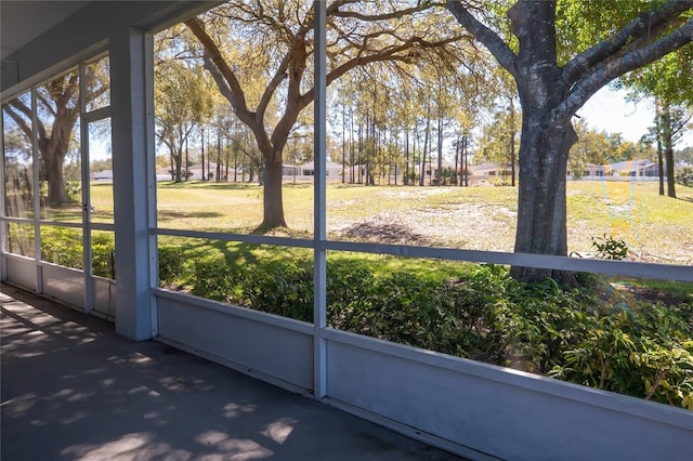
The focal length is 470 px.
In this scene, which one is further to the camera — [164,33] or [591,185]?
[164,33]

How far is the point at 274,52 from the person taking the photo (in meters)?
4.16

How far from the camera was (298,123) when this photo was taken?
3664 mm

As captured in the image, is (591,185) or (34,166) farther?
(34,166)

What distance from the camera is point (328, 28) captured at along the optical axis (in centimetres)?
388

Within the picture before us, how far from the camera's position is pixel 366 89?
12.4ft

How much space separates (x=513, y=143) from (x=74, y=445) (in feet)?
9.67

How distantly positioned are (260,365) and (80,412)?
113cm

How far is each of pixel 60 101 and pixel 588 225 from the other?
6208mm

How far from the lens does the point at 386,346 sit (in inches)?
103

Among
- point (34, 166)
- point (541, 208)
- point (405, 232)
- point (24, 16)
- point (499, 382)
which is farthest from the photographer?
point (34, 166)

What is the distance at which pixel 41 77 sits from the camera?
571 cm

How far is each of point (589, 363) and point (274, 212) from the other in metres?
2.43

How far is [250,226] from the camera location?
3.82m

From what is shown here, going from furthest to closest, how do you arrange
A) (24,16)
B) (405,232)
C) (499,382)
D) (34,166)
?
(34,166)
(24,16)
(405,232)
(499,382)

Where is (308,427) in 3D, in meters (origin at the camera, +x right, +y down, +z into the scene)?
(-0.21, 1.09, 2.60)

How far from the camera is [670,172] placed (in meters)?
2.23

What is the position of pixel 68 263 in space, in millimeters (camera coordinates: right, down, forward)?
(-3454, 411, 5832)

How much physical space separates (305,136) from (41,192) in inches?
185

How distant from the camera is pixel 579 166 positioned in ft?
8.16

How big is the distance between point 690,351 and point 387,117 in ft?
7.90

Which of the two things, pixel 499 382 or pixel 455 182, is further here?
pixel 455 182

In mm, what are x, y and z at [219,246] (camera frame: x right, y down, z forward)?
(-1201, 148, 4426)
